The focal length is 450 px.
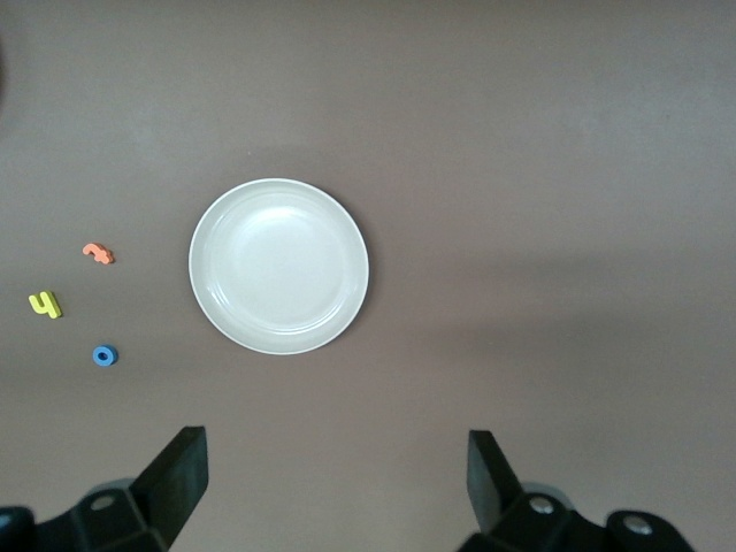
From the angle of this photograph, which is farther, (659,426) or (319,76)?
(659,426)

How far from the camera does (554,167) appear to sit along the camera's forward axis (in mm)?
493

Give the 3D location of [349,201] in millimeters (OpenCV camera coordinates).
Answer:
(-25, -86, 502)

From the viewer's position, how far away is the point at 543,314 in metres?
0.528

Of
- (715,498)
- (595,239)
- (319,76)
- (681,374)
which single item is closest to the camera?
(319,76)

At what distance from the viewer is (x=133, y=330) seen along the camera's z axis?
53.4cm

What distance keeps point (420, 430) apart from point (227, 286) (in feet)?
0.971

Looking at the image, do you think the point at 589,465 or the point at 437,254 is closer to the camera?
the point at 437,254

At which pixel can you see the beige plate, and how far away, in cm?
[277,266], 51.3 cm

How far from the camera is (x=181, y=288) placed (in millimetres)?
523

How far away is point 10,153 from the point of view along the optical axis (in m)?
0.491

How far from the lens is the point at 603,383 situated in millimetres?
546

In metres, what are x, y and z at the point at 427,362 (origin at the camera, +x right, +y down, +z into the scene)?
(0.068, 0.103, 0.541)

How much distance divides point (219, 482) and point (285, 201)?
14.82 inches

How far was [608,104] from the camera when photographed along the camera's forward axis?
1.572 ft

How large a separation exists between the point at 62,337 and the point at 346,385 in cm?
35.1

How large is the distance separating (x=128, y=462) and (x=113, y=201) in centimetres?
33.5

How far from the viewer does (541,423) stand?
55.7 cm
